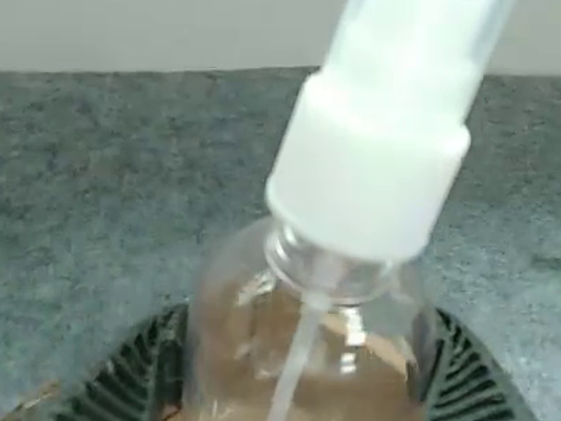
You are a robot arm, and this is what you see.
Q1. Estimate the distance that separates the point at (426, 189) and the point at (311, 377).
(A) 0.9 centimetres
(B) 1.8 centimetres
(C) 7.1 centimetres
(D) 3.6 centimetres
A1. (D)

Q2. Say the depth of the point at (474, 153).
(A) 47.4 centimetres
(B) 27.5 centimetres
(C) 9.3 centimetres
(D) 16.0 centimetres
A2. (B)

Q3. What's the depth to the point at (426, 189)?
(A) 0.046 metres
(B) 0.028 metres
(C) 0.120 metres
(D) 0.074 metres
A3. (D)

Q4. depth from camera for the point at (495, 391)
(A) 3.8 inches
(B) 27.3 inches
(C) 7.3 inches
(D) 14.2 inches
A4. (A)

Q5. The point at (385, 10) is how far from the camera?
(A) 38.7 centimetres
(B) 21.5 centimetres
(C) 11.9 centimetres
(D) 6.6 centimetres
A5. (D)

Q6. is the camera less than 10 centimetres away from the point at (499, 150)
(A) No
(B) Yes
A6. (A)

